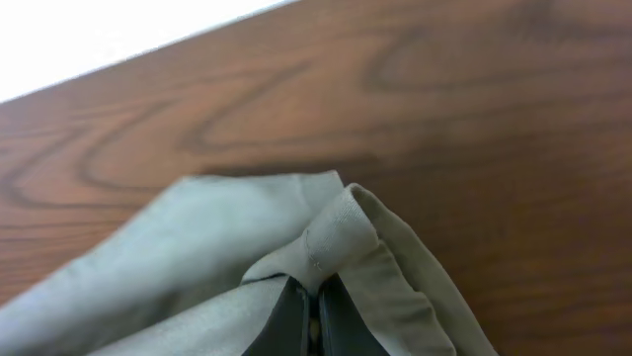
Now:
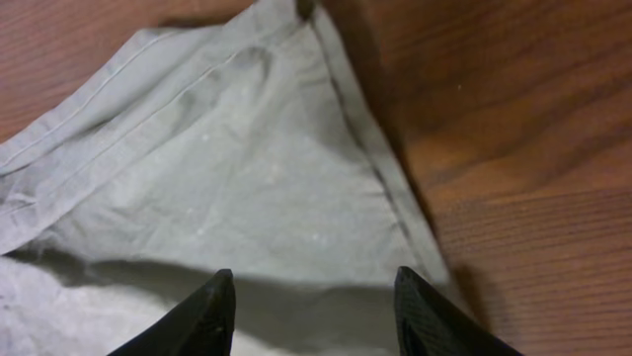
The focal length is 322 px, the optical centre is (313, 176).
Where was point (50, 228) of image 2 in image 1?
out of view
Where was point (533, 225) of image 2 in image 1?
out of view
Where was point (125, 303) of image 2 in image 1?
out of view
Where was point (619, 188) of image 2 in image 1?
out of view
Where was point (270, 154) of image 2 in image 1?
out of view
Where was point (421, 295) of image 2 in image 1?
on the gripper
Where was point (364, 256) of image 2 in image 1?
out of view
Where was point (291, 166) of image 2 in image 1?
out of view
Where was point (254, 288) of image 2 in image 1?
out of view
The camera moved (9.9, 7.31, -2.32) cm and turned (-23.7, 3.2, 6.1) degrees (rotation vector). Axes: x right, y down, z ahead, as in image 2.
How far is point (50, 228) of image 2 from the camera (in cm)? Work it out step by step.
Same point in image 1: out of view, so can't triangulate
Depth by eye ≈ 24.3 cm
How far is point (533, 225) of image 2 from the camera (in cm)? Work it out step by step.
Same point in image 1: out of view, so can't triangulate
Depth by eye ≈ 15.5 cm
